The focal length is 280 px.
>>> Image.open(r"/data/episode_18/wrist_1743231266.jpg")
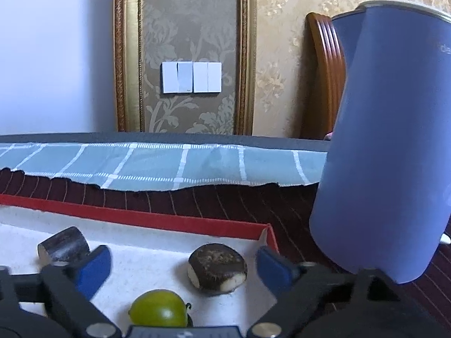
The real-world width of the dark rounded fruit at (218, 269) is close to 43 mm.
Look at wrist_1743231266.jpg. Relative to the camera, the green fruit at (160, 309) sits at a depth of 146 mm.
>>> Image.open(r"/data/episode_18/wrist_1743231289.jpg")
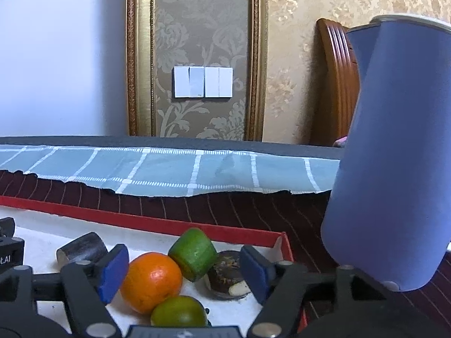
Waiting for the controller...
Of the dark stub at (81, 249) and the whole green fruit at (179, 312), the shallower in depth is the whole green fruit.
